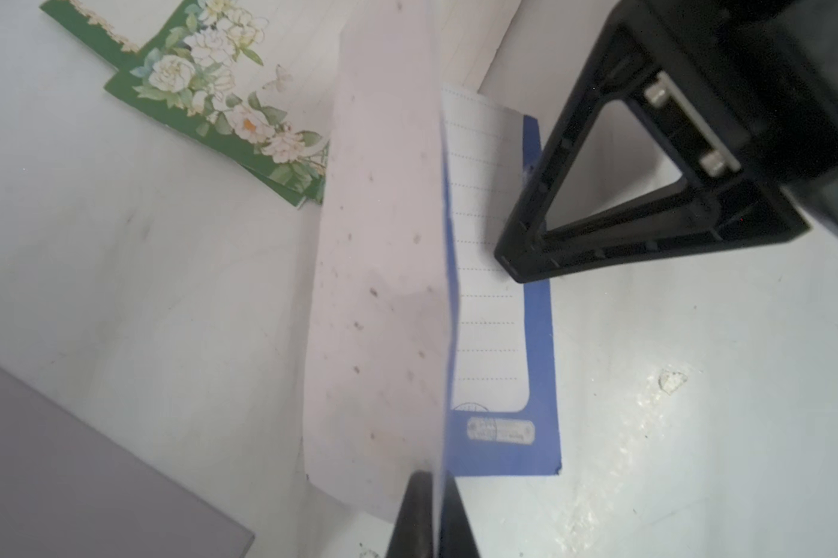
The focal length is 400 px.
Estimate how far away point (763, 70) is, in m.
0.072
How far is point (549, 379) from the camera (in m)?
0.146
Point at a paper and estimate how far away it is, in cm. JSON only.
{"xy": [483, 126], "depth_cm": 16.4}
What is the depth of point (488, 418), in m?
0.142
